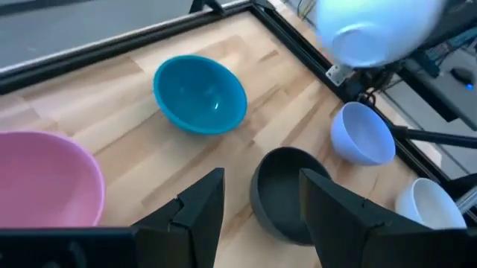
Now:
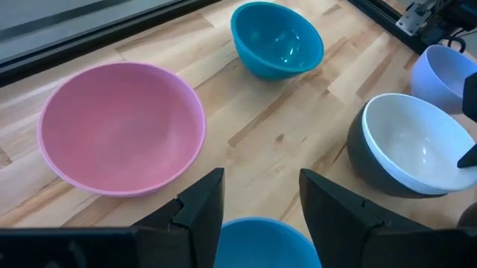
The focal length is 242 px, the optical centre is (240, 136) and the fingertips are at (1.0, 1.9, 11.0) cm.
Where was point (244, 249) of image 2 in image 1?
out of view
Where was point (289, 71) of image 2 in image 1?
[207, 133]
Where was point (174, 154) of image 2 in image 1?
[74, 218]
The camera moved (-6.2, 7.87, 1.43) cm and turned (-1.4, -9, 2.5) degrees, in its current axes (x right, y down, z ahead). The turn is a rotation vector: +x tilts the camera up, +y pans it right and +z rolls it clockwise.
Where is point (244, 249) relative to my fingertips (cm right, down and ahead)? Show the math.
In image 1: out of view, so can't triangulate
Estimated depth ≈ 24.6 cm
Right of the camera = (x − centre x) × depth / focal length = (244 − 240) × 24.6 / 242 = 0.4 cm
Down from the camera = (y − centre y) × depth / focal length = (249 − 136) × 24.6 / 242 = 11.5 cm
Offset = (right, down, depth) − fingertips = (0.4, 11.5, 24.6) − (1.0, 1.9, 11.0) = (-0.6, 9.6, 13.6) cm
Is that point where the fingertips would close? no
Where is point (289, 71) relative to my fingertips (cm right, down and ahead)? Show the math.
In image 1: (207, 133)
Lens distortion: small
Corrected for the turn = (207, 133) rotated by (1.4, 9, -2.5) degrees = (245, 128)
Shift in y = 128 − 71 = 57 px
Pixels from centre = 128 − 136 = -8 px
Depth = (focal length × move down − pixels from centre × move ahead) / shift = (242 × 7.87 − (-8) × 1.43) / 57 = (1904.54 − (-11.44)) / 57 = 1915.98 / 57 = 33.6 cm
Right of the camera = (x − centre x) × depth / focal length = (289 − 240) × 33.6 / 242 = 6.8 cm
Down from the camera = (y − centre y) × depth / focal length = (71 − 136) × 33.6 / 242 = -9.0 cm
Offset = (right, down, depth) − fingertips = (6.8, -9.0, 33.6) − (1.0, 1.9, 11.0) = (5.8, -10.9, 22.6) cm
Is that point where the fingertips would close? no
